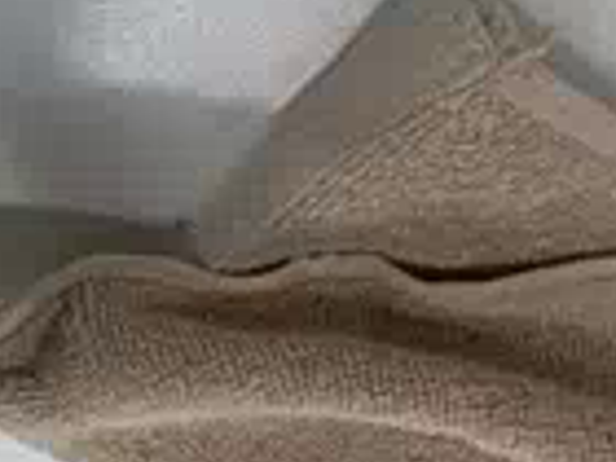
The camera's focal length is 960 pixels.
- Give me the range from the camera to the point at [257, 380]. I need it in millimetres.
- In camera coordinates, the point at [257, 380] has a depth of 208 mm.
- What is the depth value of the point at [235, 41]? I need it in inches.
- Along the camera's viewing axis, the point at [235, 41] is 6.8 in out.
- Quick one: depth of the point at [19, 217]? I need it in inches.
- The distance between the lens and the point at [19, 217] is 8.8 in.
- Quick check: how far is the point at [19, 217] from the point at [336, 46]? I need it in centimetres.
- Measured point to point, the point at [19, 217] and the point at [336, 46] are 9.4 cm apart.
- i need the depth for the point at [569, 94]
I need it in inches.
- The distance between the lens and the point at [569, 94] is 6.4 in.
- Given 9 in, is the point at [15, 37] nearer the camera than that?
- yes
